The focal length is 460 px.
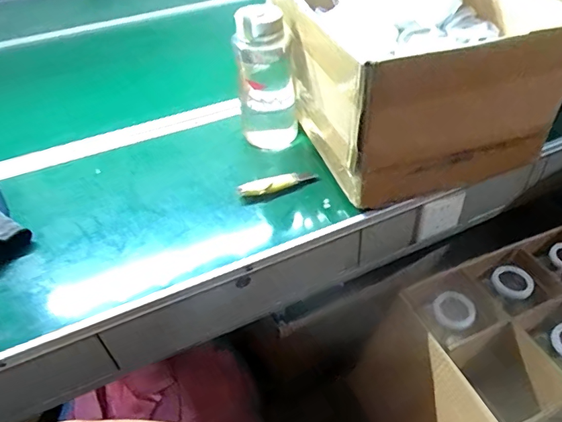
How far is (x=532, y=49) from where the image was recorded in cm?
50.4

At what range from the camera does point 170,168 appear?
0.675 metres

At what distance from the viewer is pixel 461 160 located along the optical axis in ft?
1.935

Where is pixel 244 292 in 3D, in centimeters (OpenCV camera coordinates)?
(-4.9, 11.0, 61.6)

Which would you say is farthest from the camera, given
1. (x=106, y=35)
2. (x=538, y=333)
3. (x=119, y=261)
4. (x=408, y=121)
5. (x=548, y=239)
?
(x=106, y=35)

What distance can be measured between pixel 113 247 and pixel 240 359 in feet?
1.476

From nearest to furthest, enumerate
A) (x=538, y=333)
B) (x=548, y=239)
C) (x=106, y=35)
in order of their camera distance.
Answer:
(x=538, y=333) < (x=548, y=239) < (x=106, y=35)

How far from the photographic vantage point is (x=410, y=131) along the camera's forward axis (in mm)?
529

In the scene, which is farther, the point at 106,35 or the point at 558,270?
the point at 106,35

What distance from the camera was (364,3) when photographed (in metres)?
0.741

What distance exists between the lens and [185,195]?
629 mm

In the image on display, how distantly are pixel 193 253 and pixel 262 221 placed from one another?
10.0cm

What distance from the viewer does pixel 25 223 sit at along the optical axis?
0.627 metres

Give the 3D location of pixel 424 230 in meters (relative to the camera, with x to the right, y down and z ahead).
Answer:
(0.224, 0.031, 0.713)

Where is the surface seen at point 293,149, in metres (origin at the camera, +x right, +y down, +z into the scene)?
(0.018, -0.094, 0.690)

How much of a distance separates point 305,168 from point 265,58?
16.9 centimetres

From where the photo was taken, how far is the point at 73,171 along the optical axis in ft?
2.317

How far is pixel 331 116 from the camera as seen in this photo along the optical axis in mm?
820

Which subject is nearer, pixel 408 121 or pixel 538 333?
pixel 408 121

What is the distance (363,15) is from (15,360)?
68.9 cm

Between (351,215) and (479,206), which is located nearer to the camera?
(351,215)

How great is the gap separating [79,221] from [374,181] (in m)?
0.397

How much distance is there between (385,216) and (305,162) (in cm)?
14.0
